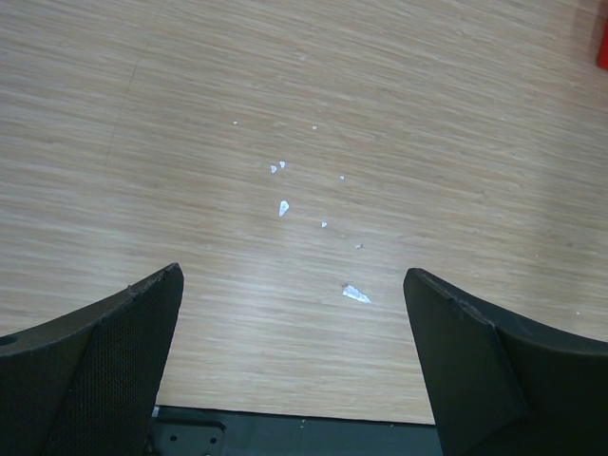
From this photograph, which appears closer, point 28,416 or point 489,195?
point 28,416

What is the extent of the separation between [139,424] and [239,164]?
11.62 inches

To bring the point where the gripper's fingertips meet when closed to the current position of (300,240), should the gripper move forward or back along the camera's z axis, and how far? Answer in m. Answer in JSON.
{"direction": "forward", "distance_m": 0.246}

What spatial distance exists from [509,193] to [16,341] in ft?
1.573

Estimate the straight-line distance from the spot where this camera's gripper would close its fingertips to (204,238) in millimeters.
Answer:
246

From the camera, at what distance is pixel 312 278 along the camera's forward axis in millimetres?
401

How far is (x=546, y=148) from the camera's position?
447mm

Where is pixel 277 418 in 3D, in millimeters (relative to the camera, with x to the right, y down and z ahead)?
(-30, 205, 404)

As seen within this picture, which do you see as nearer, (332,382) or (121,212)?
(121,212)

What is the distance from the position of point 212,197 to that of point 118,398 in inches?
11.47

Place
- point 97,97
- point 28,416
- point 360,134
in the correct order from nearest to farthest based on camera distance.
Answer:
point 28,416
point 97,97
point 360,134

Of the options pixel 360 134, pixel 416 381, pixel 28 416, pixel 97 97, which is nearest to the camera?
pixel 28 416

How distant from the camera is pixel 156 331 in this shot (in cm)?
12.2

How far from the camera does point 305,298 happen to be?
1.316ft

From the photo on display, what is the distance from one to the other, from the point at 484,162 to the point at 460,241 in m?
0.096

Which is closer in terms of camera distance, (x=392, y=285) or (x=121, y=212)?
(x=121, y=212)

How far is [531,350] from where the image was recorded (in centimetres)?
7.2

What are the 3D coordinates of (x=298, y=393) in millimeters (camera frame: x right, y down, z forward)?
(-7, 180, 408)

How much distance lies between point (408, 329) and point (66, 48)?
44.9cm

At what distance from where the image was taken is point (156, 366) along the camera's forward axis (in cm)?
12.2

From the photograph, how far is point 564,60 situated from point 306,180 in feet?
1.147

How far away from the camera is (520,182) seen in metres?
0.443

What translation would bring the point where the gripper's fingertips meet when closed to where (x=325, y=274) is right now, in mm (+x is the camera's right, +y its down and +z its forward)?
(25, 29, 254)

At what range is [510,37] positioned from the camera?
42.6 centimetres

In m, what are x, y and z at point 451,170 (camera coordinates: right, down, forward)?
(0.167, -0.068, 0.424)

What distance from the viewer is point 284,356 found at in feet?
1.317

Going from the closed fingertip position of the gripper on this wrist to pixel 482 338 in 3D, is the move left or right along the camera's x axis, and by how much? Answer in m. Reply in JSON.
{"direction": "right", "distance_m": 0.047}
